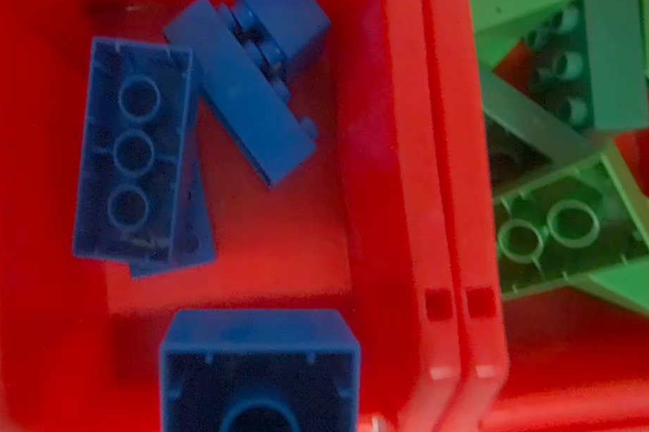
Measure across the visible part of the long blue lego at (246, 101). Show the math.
Actual size ~ 6.4 cm
Edge pixels: (178, 15), (298, 165)
Apparent size = sqrt((298 - 178)**2 + (165 - 15)**2) = 192 px
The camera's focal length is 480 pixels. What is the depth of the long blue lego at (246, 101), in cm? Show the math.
Depth = focal length * actual size / apparent size = 480 * 6.4 / 192 = 16.0 cm
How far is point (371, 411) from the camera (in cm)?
14.9
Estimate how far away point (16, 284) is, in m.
0.13
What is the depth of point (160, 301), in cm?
19.2
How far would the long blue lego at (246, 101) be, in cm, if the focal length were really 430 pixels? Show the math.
Depth = focal length * actual size / apparent size = 430 * 6.4 / 192 = 14.3 cm
